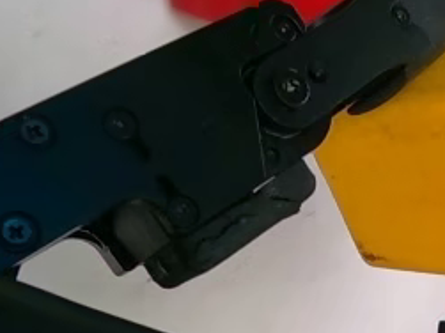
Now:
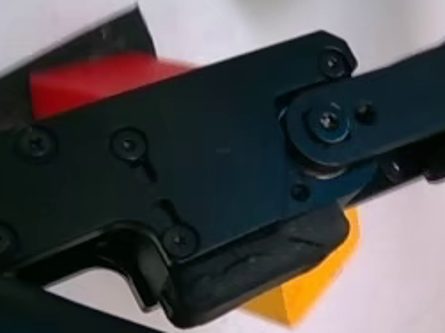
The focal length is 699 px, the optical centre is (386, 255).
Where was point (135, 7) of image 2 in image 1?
out of view
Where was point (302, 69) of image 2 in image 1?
on the gripper
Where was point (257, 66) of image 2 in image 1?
on the gripper
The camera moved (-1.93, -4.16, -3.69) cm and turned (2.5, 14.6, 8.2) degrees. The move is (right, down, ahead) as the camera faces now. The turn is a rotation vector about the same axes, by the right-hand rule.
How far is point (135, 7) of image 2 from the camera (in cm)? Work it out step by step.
In image 1: out of view, so can't triangulate
Depth by eye ≈ 24.5 cm
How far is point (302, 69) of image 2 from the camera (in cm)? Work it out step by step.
In image 1: it moves with the camera, so can't triangulate
Depth by eye ≈ 9.2 cm
